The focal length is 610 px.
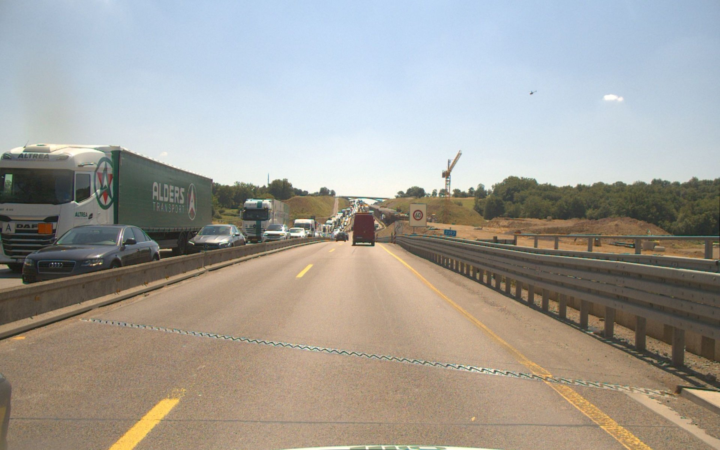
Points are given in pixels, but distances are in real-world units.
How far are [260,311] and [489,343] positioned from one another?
4.32m

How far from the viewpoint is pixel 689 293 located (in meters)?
6.61

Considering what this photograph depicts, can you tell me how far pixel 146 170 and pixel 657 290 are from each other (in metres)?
20.4

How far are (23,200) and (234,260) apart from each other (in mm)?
7245

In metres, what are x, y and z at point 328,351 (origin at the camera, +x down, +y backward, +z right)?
(1.55, -7.57, -0.47)

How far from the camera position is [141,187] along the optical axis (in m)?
22.8

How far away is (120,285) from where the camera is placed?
11.6 m

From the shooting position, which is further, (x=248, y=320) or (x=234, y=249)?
(x=234, y=249)

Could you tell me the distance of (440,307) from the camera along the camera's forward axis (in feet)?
38.6

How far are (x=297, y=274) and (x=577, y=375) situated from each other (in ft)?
42.6

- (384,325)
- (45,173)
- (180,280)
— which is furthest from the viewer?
(45,173)

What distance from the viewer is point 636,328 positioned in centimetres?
973

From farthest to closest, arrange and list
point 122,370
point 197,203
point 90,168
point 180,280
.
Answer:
point 197,203
point 90,168
point 180,280
point 122,370

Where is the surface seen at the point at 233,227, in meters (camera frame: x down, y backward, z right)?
(0.24, -26.99, -5.90)

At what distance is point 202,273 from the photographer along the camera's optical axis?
17613mm

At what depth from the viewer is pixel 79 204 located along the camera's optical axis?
18.1 metres

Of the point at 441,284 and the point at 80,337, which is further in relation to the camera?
the point at 441,284

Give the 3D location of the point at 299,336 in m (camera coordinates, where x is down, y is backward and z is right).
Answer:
(1.52, -8.39, -0.93)

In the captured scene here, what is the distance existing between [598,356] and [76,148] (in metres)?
17.6

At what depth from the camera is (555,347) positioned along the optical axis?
7989mm

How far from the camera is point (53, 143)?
779 inches

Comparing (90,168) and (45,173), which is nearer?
(45,173)

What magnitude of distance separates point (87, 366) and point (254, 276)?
11.0 m
